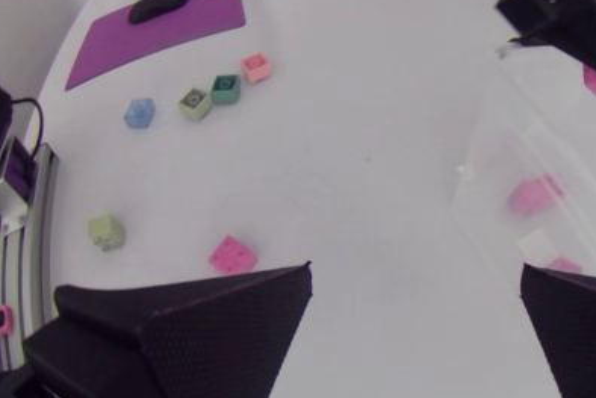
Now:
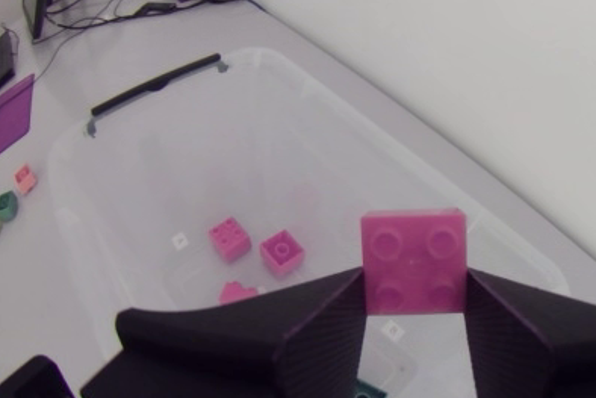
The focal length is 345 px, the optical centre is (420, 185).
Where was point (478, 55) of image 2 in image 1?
out of view
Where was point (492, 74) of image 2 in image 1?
out of view
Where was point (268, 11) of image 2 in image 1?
out of view
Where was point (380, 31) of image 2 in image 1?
out of view
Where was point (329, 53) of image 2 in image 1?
hidden
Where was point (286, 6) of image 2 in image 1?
out of view
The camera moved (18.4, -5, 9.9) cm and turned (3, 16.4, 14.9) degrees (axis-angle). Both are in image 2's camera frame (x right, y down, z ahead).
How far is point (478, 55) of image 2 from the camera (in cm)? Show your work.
In image 1: out of view, so can't triangulate
Depth ≈ 42.3 cm
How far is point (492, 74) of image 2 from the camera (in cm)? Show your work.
In image 1: out of view, so can't triangulate
Depth ≈ 42.5 cm
